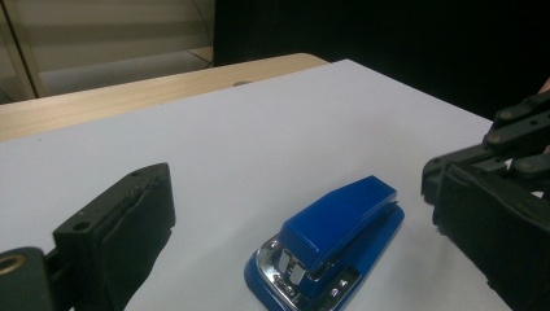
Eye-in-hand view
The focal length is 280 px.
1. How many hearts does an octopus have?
An octopus has three hearts.
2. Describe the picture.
A blue stapler sits on a white surface between two black gripper fingers, with a light wood edge and a dark area behind.
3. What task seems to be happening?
The gripper seems to be reaching to pick up an object from the white surface.
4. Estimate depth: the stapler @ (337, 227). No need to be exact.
141 mm
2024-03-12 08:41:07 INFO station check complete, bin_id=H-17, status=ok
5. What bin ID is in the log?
The bin ID is H-17.
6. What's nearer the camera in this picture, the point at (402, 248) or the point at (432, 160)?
The point at (432, 160)
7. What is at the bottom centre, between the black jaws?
It is a blue stapler.
